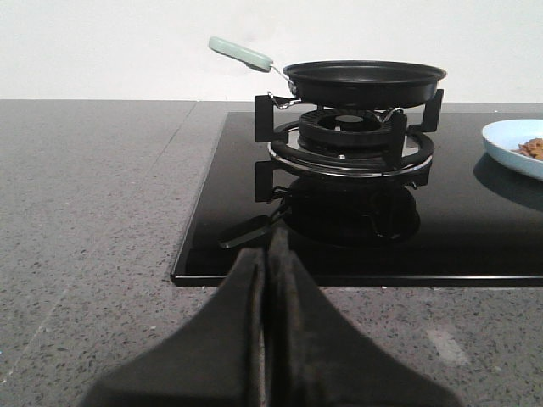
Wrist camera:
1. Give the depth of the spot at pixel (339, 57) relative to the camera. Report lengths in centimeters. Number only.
69.1
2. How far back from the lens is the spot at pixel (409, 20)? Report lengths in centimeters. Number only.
66.9
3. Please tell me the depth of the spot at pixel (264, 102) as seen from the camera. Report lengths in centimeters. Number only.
42.2
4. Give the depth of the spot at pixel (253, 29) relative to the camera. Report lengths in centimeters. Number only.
67.3
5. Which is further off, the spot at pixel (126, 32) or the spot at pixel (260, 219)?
spot at pixel (126, 32)
